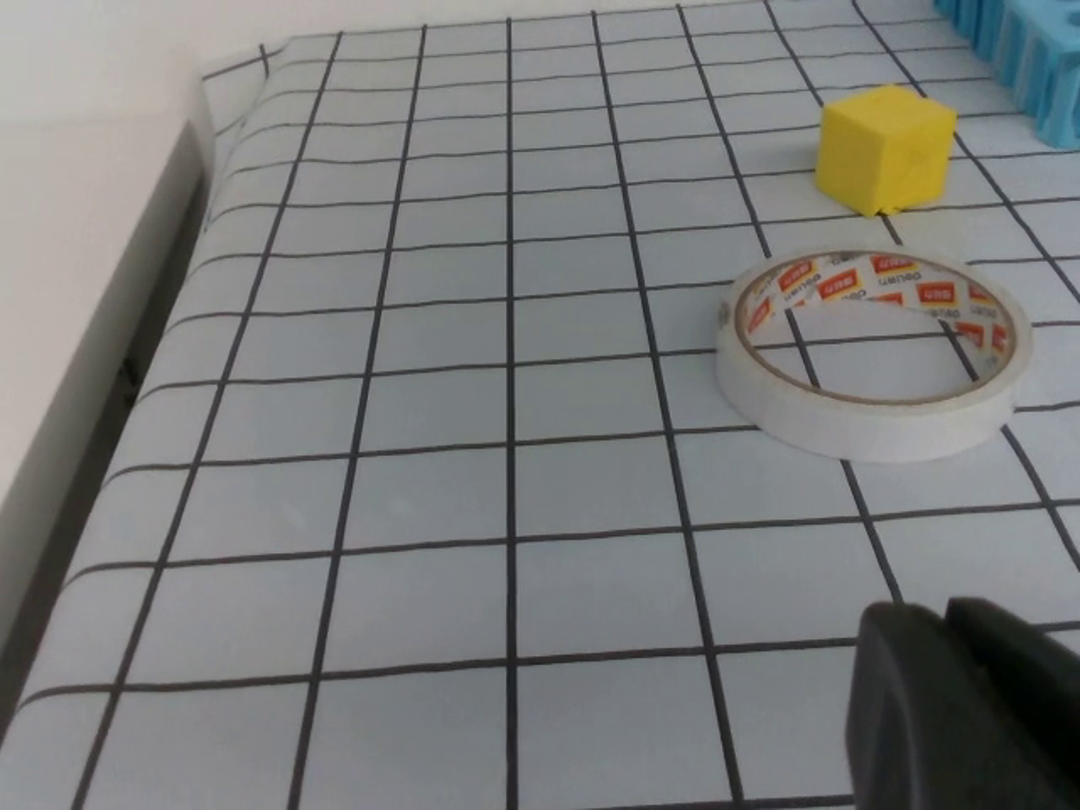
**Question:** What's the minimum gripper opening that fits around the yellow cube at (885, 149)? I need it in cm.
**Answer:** 4.9 cm

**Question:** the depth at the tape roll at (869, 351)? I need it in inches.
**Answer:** 13.5 in

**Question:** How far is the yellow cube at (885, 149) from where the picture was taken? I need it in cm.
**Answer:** 38.8 cm

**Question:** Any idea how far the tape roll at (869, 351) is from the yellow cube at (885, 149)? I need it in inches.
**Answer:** 3.7 in

